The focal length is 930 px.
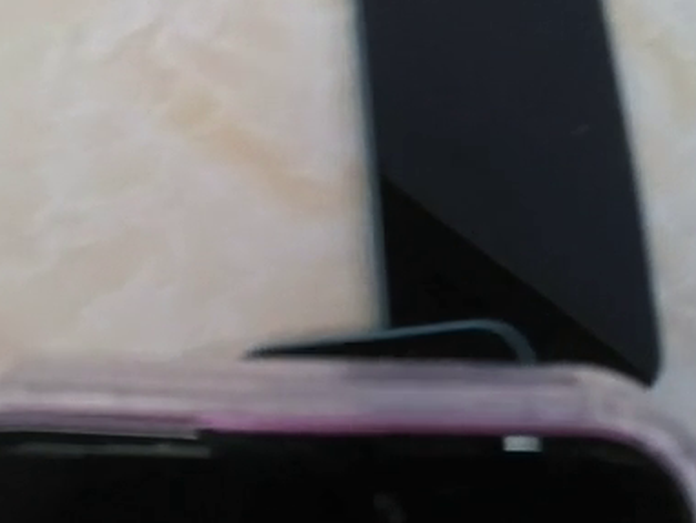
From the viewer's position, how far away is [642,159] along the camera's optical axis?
251 mm

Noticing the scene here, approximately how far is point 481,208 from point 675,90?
0.253 feet

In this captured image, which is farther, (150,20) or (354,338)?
(150,20)

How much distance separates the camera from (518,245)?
8.98 inches

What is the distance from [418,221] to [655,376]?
71 millimetres

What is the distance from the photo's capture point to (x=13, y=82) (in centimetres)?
22.9

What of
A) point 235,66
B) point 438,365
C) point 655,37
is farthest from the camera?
point 655,37

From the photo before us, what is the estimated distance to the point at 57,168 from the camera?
0.224 m

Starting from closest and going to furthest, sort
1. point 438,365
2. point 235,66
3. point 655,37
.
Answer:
point 438,365 < point 235,66 < point 655,37

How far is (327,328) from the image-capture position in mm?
222

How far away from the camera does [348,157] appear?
0.777ft

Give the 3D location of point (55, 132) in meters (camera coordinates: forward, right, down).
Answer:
(0.227, -0.074, -0.033)

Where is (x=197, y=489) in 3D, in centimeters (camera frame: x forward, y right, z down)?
(7.5, -1.2, 1.9)

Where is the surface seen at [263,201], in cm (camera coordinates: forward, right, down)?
(23.0, -2.1, -1.5)

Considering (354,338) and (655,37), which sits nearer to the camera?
(354,338)

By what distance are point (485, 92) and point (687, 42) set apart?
7.3 cm

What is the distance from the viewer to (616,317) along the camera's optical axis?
0.742 feet

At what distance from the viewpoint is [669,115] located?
0.843 feet

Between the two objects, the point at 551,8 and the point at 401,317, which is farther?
the point at 551,8

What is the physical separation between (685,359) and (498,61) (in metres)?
0.092

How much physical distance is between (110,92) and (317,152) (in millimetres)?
56

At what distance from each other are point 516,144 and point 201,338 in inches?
3.67

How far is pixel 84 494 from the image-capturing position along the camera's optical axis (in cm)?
7.4
